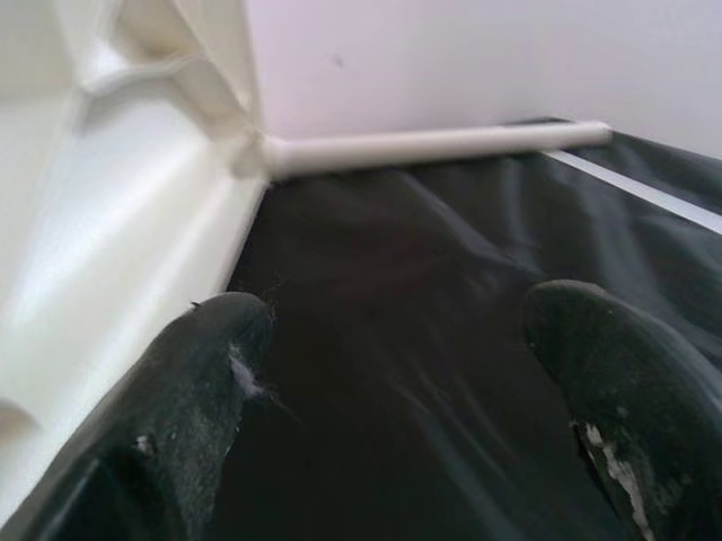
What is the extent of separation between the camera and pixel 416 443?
0.20 metres

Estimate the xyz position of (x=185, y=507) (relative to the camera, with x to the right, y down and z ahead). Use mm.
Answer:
(-24, 34, 64)

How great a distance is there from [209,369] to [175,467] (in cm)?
1.4

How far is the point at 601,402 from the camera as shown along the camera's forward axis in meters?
0.07

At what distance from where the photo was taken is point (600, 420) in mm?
73

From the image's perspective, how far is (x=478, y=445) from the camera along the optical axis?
197 mm

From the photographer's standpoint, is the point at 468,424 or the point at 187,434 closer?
the point at 187,434

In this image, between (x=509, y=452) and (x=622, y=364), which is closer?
(x=622, y=364)

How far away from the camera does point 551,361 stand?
3.56 inches

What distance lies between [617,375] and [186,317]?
0.232 ft

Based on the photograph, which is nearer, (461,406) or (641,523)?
(641,523)

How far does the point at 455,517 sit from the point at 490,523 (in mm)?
13

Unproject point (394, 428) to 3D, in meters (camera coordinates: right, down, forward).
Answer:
(0.015, 0.076, 0.212)

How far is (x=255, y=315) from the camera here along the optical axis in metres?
0.09

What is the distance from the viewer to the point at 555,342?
0.292 ft

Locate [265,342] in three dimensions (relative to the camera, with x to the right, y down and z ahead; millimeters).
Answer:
(-19, 16, 94)

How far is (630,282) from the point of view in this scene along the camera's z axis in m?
0.31

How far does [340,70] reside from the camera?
1.855ft
